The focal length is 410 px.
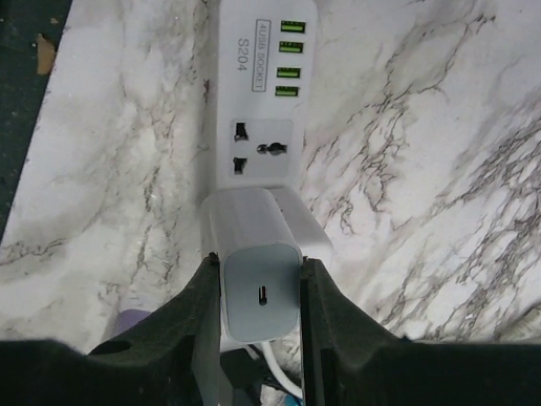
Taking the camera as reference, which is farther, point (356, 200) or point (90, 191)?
point (356, 200)

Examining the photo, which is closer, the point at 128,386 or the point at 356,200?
the point at 128,386

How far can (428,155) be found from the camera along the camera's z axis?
0.966 ft

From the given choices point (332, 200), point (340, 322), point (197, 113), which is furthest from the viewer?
point (332, 200)

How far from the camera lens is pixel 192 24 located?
0.714 ft

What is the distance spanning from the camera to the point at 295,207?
9.04 inches

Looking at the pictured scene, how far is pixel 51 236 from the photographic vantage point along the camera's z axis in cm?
25.4

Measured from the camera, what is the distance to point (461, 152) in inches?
11.82

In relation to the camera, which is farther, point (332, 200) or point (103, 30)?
point (332, 200)

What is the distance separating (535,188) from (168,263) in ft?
0.999

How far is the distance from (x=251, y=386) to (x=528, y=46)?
1.035 feet

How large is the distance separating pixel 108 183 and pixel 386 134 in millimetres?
181

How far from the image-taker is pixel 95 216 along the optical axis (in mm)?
255

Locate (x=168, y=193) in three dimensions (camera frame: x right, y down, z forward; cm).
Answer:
(-6.3, -0.6, 25.9)

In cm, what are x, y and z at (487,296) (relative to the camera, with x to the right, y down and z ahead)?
(21.3, 9.2, 39.2)

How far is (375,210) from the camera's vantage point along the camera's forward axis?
1.006 ft

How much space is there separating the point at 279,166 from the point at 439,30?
0.133 meters

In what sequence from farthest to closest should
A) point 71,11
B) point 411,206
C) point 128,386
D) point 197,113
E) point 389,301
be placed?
point 389,301
point 411,206
point 197,113
point 71,11
point 128,386

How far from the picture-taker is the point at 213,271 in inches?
5.07

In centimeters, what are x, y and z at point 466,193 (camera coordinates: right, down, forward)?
(15.6, -0.8, 32.1)

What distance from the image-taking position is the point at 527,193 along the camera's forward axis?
33.9 centimetres

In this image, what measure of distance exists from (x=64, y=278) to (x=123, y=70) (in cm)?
14.0

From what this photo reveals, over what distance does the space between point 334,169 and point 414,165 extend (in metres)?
0.063
